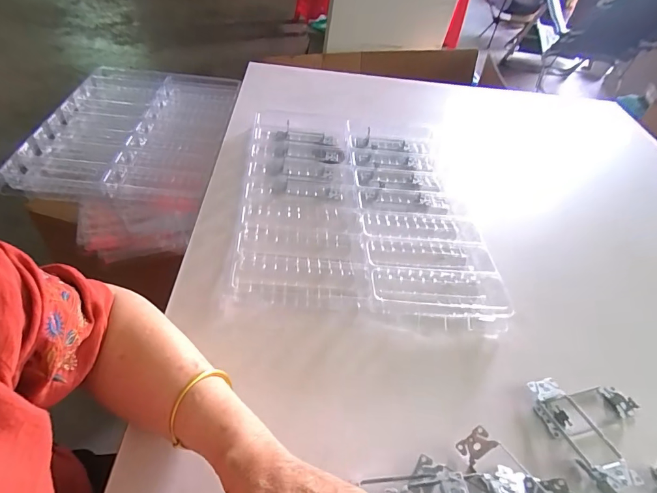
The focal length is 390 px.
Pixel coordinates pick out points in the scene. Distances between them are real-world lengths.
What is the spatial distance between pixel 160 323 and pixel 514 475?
354 millimetres

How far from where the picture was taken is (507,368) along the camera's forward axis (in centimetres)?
45.6

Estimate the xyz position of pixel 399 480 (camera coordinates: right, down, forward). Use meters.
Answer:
(0.060, 0.204, 0.345)

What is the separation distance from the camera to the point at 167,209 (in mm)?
628

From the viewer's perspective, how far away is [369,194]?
2.018ft

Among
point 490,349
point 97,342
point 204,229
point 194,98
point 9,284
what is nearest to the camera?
point 9,284

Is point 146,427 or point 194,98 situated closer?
point 146,427

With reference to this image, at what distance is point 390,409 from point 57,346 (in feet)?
1.032

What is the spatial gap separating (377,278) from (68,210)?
0.707 metres

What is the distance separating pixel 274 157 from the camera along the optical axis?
2.164ft

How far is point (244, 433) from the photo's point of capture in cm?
27.0

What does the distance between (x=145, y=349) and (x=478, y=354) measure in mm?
359

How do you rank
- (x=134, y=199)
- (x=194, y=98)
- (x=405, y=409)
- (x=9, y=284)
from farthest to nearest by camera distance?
(x=194, y=98)
(x=134, y=199)
(x=405, y=409)
(x=9, y=284)

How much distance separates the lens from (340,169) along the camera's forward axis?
25.11 inches

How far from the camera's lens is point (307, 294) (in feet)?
1.564

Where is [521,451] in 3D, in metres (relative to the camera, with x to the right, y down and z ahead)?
(0.186, 0.201, 0.401)

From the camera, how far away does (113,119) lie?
0.726 m

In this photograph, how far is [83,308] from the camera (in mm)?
310

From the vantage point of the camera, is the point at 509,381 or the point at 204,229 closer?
the point at 509,381

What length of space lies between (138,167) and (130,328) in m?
0.423

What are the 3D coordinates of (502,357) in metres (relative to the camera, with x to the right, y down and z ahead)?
(0.195, 0.125, 0.463)

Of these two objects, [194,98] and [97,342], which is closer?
[97,342]

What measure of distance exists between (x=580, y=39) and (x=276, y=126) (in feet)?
6.949
